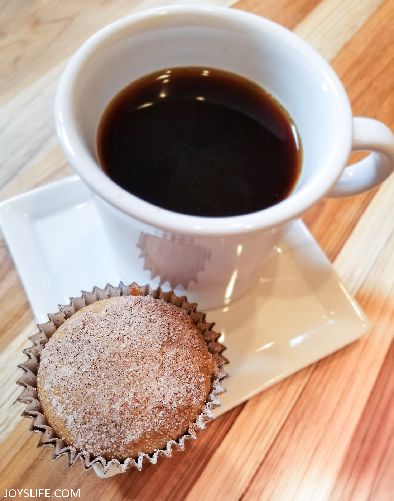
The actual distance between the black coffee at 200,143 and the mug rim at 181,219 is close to 5.9 cm.
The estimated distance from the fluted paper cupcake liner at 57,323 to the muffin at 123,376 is 3.8 cm.
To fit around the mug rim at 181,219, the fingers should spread 8.5 cm.
